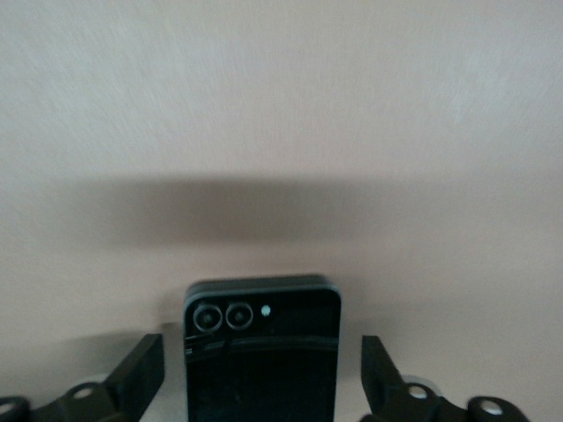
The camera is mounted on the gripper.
Q1. how far to the black phone from the fingertips
A1. 1.5 cm

